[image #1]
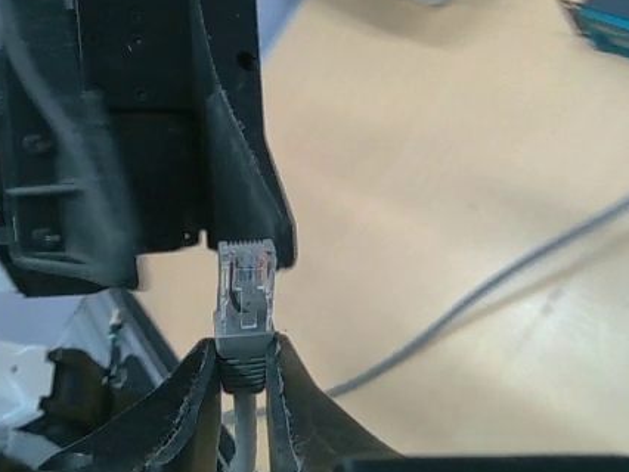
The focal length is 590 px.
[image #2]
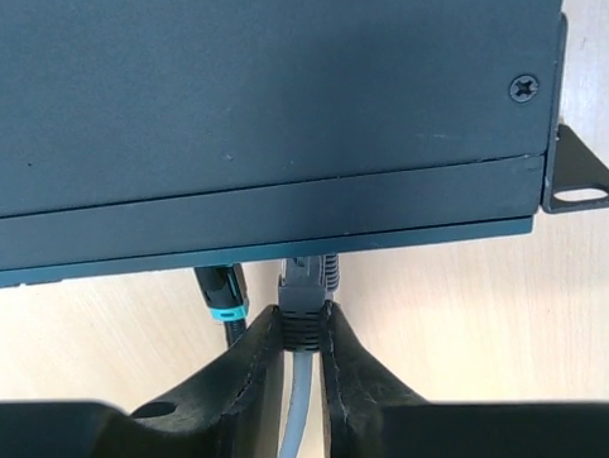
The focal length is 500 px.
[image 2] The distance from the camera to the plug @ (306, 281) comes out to 13.8 centimetres.
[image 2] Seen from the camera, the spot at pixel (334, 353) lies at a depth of 10.0 centimetres.
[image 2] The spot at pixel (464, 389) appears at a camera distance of 21.5 centimetres.
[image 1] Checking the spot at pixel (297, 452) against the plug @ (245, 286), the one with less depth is the spot at pixel (297, 452).
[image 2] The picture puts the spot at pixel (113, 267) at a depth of 13.2 centimetres.
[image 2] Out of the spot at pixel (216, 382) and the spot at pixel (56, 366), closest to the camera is the spot at pixel (216, 382).
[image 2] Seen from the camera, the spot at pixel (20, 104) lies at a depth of 11.1 centimetres.
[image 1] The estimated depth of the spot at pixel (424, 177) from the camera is 51.3 centimetres.
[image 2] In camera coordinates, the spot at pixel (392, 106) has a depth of 10.6 centimetres.
